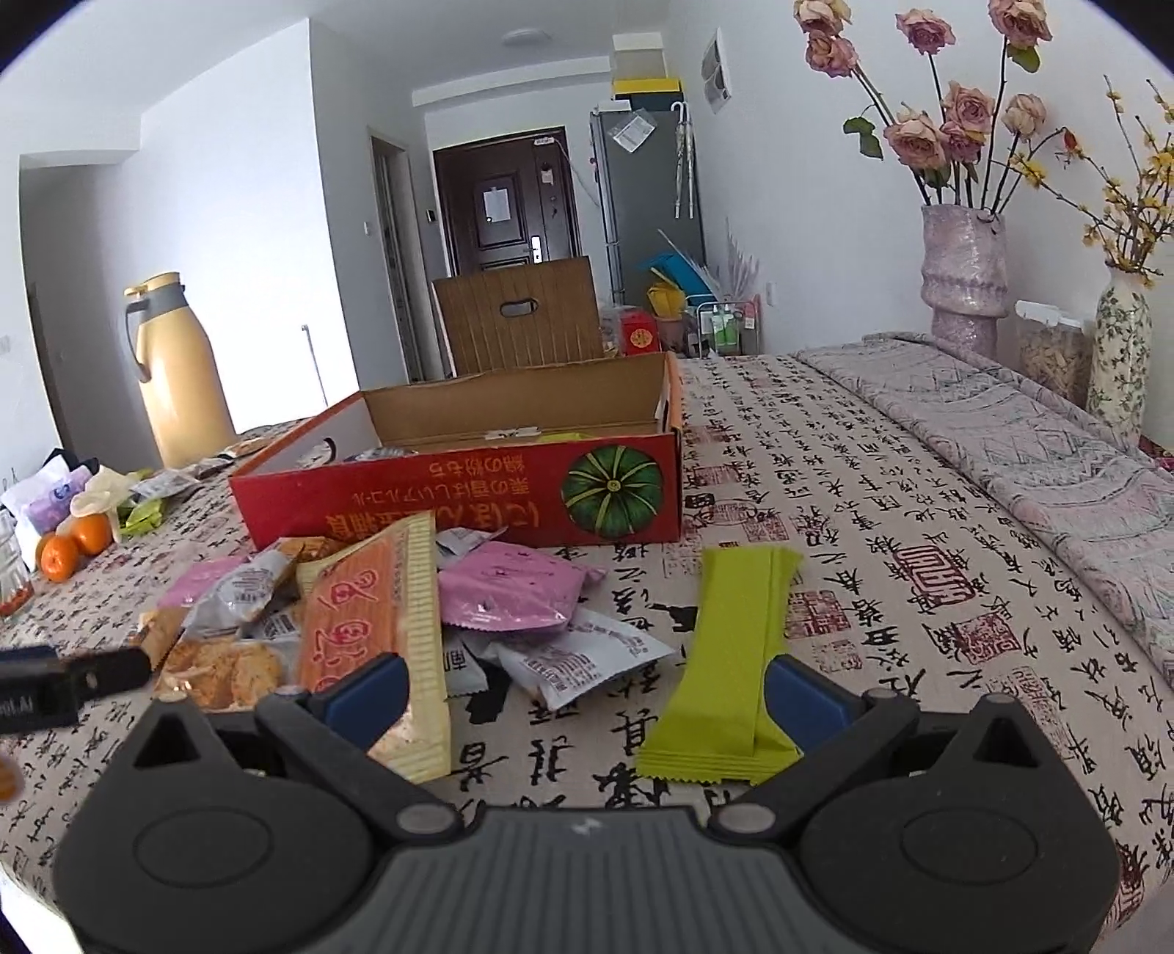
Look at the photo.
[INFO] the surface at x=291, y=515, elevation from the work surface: 0.04 metres
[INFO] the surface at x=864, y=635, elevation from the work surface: 0.00 metres
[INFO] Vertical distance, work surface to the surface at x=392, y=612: 0.03 metres
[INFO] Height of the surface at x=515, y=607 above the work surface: 0.03 metres
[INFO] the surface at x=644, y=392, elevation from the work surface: 0.03 metres
